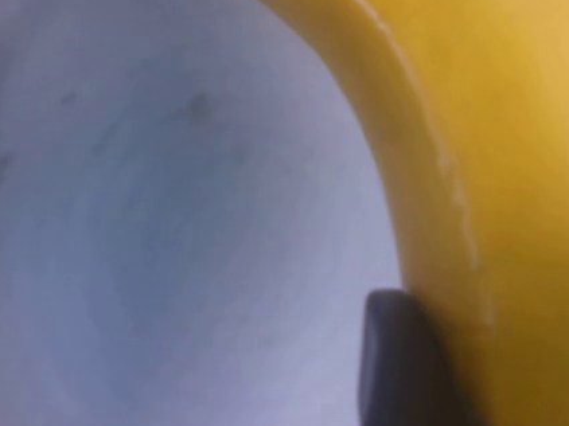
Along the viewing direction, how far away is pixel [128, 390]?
It's about 21.4 centimeters away.

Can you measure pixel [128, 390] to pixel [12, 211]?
I'd say 5.6 centimeters.

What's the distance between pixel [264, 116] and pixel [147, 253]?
roughly 4.7 centimeters

